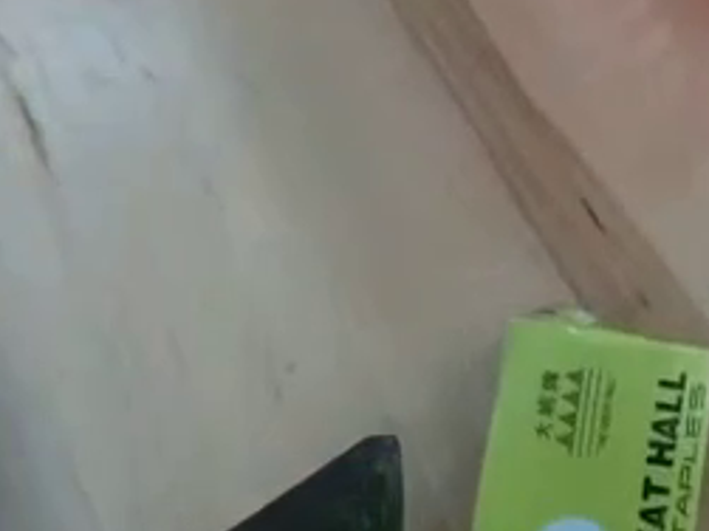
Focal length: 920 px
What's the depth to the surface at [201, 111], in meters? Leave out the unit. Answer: 0.166
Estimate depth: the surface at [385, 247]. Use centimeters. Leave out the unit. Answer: 15.3
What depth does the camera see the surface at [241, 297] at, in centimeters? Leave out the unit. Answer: 15.6
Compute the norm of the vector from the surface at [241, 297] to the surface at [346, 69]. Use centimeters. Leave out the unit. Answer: 4.3
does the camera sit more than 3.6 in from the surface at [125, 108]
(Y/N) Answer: Y
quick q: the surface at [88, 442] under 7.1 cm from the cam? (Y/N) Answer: N
